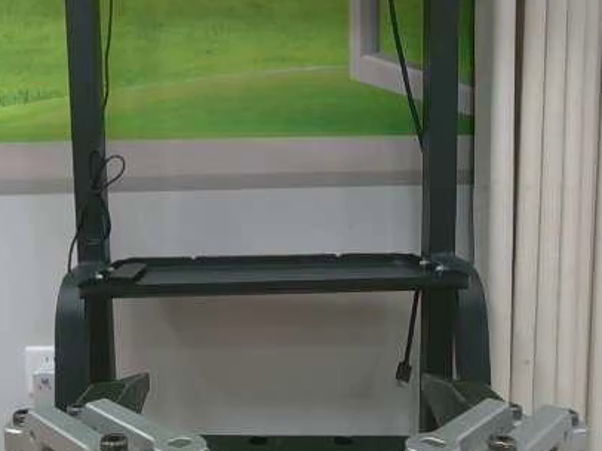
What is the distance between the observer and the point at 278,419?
1.012 meters

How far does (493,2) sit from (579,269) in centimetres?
41.9

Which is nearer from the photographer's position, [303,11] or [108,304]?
[108,304]

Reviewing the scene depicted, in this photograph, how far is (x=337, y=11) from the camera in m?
0.974

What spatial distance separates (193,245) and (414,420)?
507 mm

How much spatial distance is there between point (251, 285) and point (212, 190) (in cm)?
32.1

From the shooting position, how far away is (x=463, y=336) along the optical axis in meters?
0.756

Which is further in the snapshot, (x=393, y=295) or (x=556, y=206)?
(x=393, y=295)

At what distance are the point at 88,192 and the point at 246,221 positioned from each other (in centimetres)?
27.2

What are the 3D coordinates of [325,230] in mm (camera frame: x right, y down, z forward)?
(40, 10, 999)

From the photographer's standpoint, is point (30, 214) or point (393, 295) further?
point (393, 295)

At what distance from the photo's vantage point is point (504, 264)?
895mm

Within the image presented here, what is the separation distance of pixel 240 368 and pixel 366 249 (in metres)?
0.301

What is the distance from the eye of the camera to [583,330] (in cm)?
91.7

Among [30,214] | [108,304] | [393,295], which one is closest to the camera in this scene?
[108,304]

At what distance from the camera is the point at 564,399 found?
0.901 metres

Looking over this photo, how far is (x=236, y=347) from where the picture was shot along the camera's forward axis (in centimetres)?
99.2

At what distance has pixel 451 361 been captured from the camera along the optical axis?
34.80 inches

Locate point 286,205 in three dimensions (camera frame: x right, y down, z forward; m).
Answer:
(-0.025, -0.033, 0.985)

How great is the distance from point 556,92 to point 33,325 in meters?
0.898

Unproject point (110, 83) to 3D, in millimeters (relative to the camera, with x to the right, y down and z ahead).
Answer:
(-308, -229, 927)

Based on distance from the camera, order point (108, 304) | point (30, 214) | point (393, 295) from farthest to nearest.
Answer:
point (393, 295) → point (30, 214) → point (108, 304)

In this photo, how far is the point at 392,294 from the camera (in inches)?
40.38
